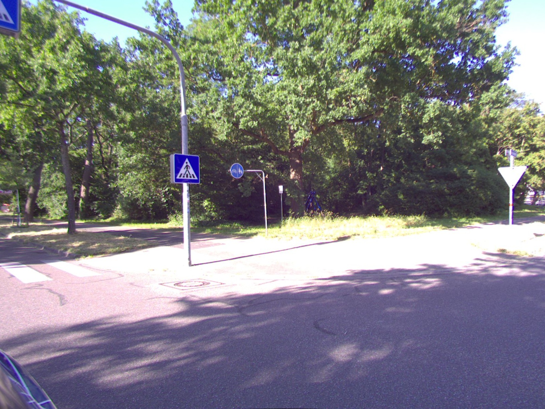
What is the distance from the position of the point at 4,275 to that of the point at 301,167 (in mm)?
18024

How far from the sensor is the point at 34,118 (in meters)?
17.1

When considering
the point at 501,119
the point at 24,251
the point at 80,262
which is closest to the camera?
the point at 80,262

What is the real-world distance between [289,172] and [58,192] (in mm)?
27489

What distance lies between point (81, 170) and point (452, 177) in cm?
3719

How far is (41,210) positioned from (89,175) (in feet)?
72.6

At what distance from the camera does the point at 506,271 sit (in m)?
7.61

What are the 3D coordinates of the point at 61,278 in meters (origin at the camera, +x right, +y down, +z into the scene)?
(-4.70, 1.60, 7.78)

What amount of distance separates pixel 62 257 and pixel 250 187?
34.0 feet

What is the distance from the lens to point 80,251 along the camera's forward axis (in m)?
12.1

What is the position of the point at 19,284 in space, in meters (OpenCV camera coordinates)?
(-5.15, 1.57, 7.16)

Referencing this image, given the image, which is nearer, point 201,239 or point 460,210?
point 201,239

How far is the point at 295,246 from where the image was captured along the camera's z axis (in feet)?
40.4

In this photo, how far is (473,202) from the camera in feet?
84.0

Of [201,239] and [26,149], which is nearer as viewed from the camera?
[201,239]

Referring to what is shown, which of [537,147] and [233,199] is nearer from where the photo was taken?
[233,199]

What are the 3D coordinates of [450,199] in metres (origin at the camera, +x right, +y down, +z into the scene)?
(13.66, -0.35, 25.60)

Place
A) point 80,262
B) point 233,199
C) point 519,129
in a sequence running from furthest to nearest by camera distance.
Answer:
point 519,129
point 233,199
point 80,262

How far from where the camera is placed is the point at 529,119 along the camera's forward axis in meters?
35.5

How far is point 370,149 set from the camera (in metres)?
33.0

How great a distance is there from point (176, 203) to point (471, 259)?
4157cm

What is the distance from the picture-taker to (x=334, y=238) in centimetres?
1362

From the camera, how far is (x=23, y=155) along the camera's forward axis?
2770cm
